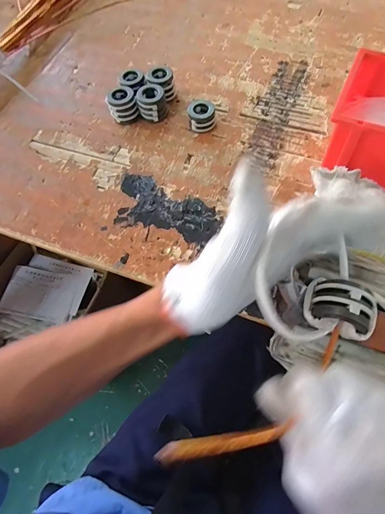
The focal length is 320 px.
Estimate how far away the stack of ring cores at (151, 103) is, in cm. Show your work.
Edges: (151, 84), (151, 122)
Real span: about 6.5 cm
Span in the image = 122 - 84 = 38 px
Distance from the camera = focal length * real span / span in the image = 320 * 6.5 / 38 = 54.7 cm
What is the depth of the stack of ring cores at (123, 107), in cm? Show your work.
Edges: (121, 86), (121, 124)
Real span: about 6.5 cm
Span in the image = 124 - 86 = 38 px
Distance from the camera = focal length * real span / span in the image = 320 * 6.5 / 38 = 54.7 cm
